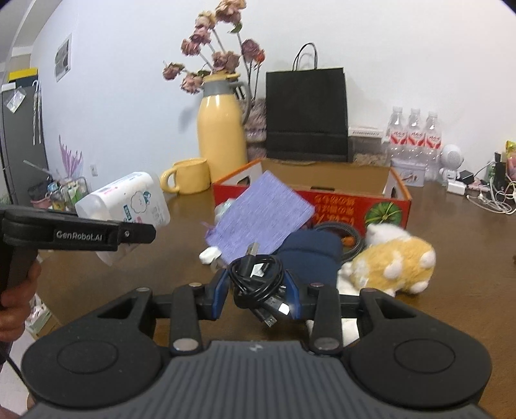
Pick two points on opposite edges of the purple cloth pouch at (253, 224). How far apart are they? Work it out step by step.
Real span: about 14.0 cm
Endpoints: (218, 256), (292, 190)
Apparent span = sqrt((292 - 218)^2 + (256 - 190)^2) = 99 px
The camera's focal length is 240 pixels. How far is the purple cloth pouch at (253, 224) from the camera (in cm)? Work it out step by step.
Depth = focal length * real span / apparent span = 240 * 14.0 / 99 = 33.9 cm
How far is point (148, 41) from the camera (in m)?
0.868
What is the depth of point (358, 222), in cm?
34.1
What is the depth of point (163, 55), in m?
0.873
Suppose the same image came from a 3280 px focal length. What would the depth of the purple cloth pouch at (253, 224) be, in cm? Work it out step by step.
Depth = focal length * real span / apparent span = 3280 * 14.0 / 99 = 463.8 cm
